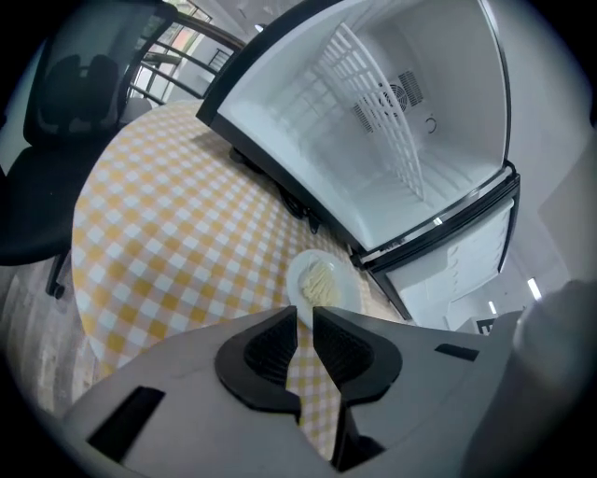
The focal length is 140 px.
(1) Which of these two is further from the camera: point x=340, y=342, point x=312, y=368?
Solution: point x=312, y=368
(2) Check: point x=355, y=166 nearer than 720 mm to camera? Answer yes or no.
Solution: yes
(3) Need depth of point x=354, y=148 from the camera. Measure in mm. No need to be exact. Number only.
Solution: 330
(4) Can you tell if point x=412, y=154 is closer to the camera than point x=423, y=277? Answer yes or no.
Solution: yes
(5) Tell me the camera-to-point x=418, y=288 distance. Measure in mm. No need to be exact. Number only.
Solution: 257
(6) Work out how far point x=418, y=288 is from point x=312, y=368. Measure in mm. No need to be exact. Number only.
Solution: 290
